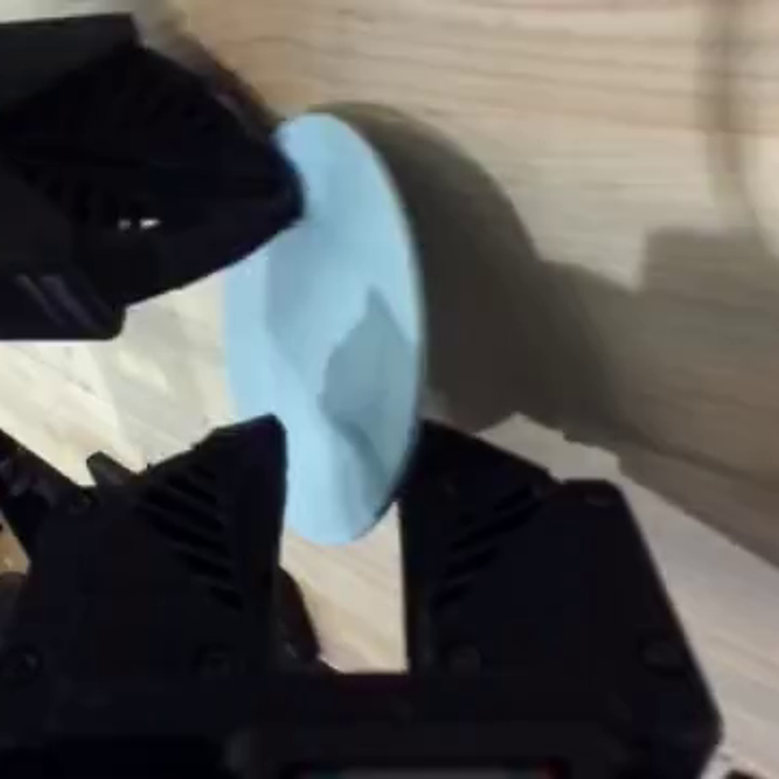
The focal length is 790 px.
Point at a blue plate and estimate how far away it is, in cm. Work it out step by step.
Pixel: (323, 293)
Opposite edges: (324, 115), (324, 542)
Size in pixels = 542 - 115 = 427 px
True size: about 11.0 cm
Depth = focal length * true size / size in pixels = 790 * 11.0 / 427 = 20.4 cm
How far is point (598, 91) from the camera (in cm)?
15.2
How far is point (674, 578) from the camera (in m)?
0.209
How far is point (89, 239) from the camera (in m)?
0.194
